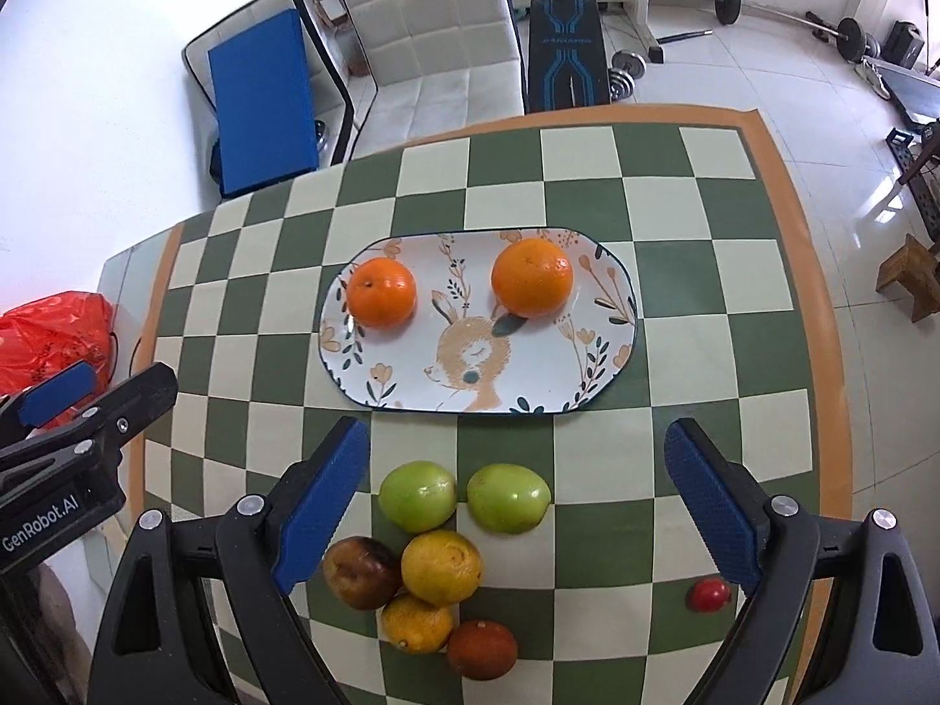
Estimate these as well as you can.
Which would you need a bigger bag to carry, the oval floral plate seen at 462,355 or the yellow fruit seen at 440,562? the oval floral plate
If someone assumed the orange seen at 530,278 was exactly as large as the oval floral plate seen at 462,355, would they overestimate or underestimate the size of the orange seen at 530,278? overestimate
